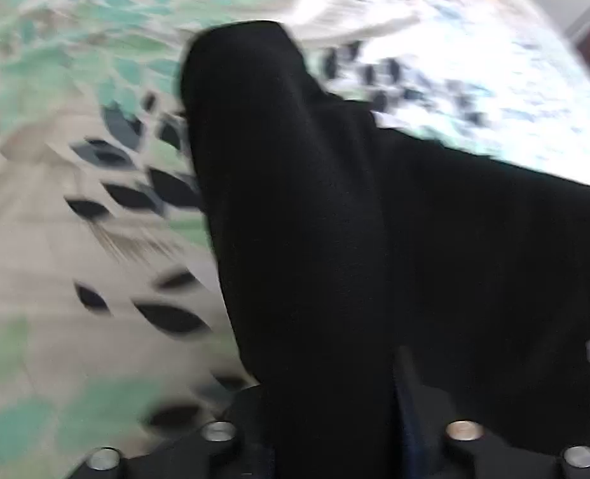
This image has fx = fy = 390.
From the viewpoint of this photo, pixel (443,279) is 15.3cm away.
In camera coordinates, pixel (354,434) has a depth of 8.5cm.
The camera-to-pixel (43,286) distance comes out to 19.9cm.
